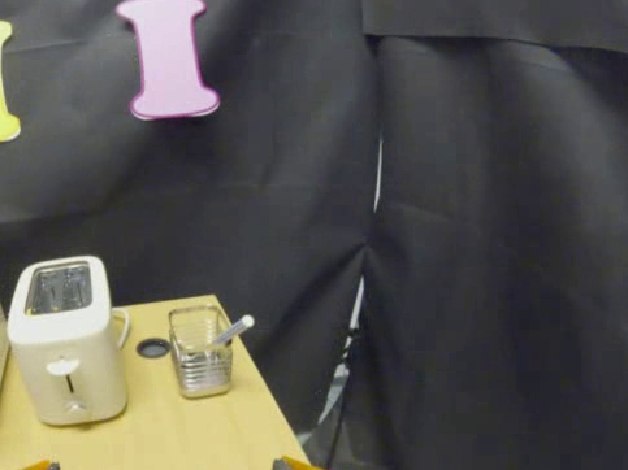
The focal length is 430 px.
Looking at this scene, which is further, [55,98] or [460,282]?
[460,282]

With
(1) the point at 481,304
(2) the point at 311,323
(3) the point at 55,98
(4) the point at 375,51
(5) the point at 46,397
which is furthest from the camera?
(2) the point at 311,323

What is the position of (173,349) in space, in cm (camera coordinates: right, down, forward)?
(-19.7, 18.7, 54.6)

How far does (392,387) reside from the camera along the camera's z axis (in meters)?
1.005

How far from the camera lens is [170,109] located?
0.733 meters

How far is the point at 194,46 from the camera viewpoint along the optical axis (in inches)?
28.13

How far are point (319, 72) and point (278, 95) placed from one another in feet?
0.383

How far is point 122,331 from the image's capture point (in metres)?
0.641

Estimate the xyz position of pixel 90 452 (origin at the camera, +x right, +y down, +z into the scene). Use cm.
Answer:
(-24.9, 29.4, 37.3)

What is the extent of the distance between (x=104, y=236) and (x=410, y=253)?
654 millimetres

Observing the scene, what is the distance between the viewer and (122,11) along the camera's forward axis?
63.5 centimetres

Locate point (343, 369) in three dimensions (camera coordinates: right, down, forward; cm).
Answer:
(11.3, 46.0, 123.9)

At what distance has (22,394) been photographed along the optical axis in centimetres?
43.9

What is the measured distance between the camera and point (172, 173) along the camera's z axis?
77.9 cm

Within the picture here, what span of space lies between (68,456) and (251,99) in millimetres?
781

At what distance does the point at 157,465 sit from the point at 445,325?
66.2cm

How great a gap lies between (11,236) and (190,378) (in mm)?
500

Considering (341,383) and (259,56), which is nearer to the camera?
(259,56)

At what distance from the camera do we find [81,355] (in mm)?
389

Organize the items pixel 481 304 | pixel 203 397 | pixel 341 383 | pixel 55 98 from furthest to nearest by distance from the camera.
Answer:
pixel 341 383 > pixel 481 304 > pixel 55 98 > pixel 203 397

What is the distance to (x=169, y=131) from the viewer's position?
0.752 m

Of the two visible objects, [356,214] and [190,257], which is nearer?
[190,257]

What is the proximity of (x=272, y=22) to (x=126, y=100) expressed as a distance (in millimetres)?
364
